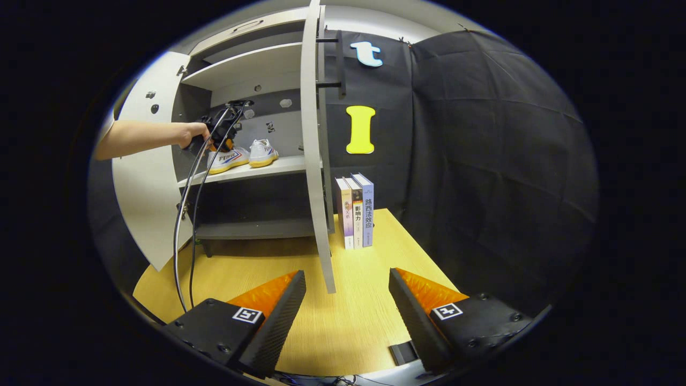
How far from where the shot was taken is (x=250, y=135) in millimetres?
598

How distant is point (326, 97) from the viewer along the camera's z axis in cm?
70.4

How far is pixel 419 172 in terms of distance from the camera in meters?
0.913

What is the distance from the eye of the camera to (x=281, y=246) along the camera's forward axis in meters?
0.592

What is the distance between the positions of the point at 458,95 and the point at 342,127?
24.66 inches

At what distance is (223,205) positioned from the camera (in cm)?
66.4

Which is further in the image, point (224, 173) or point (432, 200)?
point (432, 200)

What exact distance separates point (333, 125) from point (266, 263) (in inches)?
28.72

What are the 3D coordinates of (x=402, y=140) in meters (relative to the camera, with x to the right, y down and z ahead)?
(0.332, -0.368, 0.882)

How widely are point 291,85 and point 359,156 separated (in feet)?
1.701

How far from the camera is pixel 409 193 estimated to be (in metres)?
1.008

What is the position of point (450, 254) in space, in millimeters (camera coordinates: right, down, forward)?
(554, 335, 716)

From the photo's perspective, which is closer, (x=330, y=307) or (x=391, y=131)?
(x=330, y=307)

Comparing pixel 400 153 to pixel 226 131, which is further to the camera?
pixel 400 153

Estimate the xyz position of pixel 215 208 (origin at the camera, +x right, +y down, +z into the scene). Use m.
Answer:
(-0.576, 0.055, 0.612)

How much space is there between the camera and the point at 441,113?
0.667 metres

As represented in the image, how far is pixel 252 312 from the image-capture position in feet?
0.208

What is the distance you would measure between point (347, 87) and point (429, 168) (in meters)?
0.660

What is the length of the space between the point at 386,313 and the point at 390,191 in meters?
0.772

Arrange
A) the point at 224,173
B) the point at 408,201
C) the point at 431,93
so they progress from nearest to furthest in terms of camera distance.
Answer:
the point at 224,173, the point at 431,93, the point at 408,201

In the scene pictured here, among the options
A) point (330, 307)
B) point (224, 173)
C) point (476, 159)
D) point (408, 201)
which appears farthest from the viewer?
point (408, 201)

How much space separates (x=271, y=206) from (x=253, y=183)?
0.589ft

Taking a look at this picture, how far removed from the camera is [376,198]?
961 millimetres
